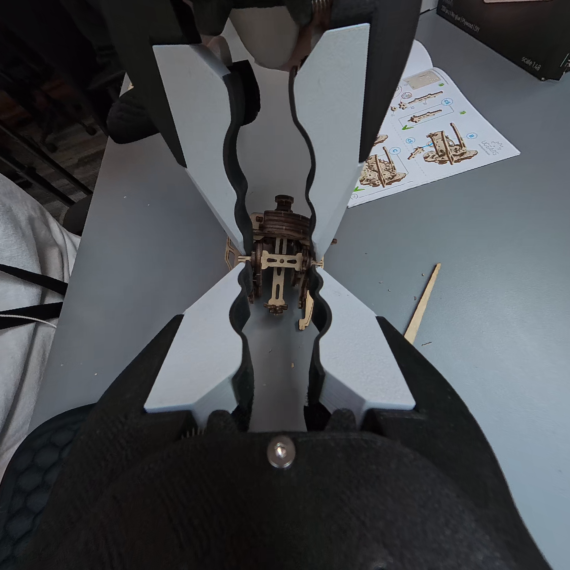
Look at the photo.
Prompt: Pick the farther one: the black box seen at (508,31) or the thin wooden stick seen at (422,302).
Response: The black box

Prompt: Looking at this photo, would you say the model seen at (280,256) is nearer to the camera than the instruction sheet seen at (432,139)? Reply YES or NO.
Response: YES

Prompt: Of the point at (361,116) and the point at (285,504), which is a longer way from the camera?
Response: The point at (361,116)

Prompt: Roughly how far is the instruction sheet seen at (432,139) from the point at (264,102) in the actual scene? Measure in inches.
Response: 8.5in

